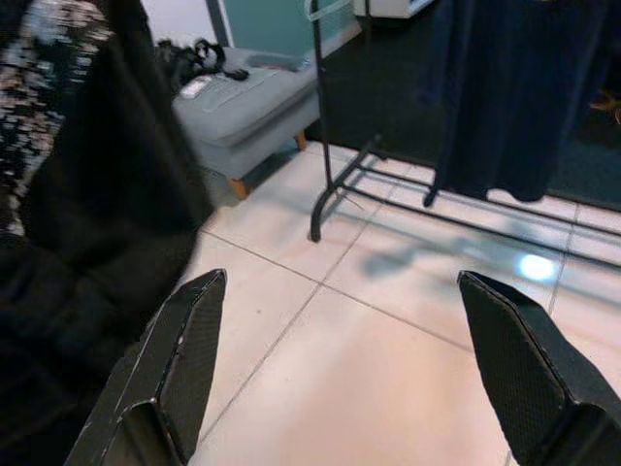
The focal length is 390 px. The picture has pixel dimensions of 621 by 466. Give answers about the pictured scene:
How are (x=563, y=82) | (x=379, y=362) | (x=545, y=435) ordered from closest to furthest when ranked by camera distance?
1. (x=545, y=435)
2. (x=563, y=82)
3. (x=379, y=362)

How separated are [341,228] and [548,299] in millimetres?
523

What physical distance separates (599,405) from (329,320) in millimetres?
850

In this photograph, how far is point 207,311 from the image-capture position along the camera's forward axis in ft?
0.302

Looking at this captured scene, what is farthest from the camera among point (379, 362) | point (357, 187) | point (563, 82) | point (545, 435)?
point (357, 187)

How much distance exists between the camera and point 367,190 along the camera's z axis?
3.926 feet

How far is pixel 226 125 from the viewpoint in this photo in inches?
38.99

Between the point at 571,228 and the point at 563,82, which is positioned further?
the point at 571,228

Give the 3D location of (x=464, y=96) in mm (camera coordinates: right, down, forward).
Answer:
(259, -218, 662)

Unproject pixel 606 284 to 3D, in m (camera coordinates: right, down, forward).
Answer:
(0.681, 0.136, 0.899)

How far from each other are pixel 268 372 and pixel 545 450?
813 millimetres

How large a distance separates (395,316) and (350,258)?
195 millimetres

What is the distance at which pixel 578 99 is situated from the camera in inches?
23.20

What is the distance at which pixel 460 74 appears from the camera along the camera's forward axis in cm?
62.5

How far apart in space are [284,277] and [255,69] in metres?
0.584

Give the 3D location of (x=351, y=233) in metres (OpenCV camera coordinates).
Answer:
(0.112, 0.020, 1.074)

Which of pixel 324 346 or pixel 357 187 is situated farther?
pixel 357 187

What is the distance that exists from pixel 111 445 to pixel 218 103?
3.449 ft

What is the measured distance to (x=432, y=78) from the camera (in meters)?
0.655

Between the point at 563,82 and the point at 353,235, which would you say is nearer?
the point at 563,82

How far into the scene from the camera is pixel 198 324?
8.5 centimetres

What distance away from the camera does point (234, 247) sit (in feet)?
3.463

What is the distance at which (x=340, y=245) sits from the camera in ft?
3.426
